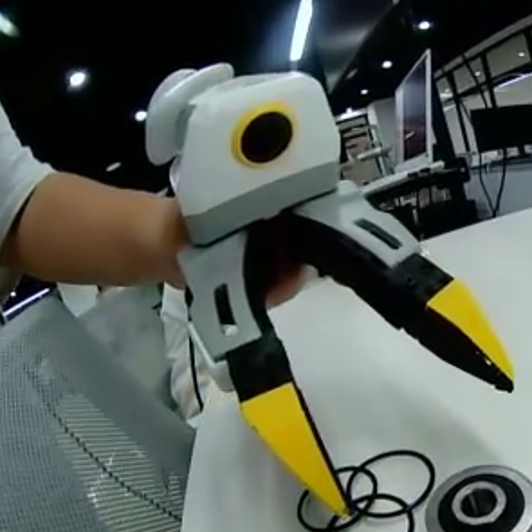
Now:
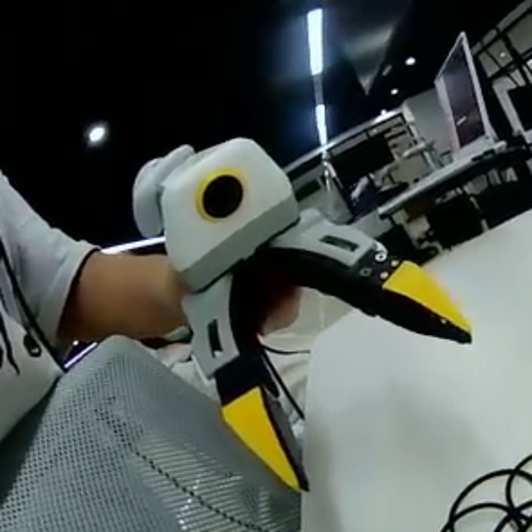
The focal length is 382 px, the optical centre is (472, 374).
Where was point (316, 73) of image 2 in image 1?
[294, 59]
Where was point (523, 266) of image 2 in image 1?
hidden
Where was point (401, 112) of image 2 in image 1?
[366, 113]
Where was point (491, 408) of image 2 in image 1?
[356, 411]
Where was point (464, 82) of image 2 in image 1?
[420, 97]
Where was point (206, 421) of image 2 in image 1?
[121, 391]
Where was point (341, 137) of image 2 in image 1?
hidden
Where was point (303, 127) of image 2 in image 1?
hidden
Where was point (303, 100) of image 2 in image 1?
hidden
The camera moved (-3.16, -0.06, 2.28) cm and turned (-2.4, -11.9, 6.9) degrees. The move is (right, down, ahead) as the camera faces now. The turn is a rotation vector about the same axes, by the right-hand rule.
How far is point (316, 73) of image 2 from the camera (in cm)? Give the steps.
In image 1: (294, 59)
Lens distortion: too large to triangulate
Estimated depth ≈ 256.6 cm
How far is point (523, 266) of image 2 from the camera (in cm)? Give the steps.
In image 1: hidden, so can't triangulate
Estimated depth ≈ 37.8 cm
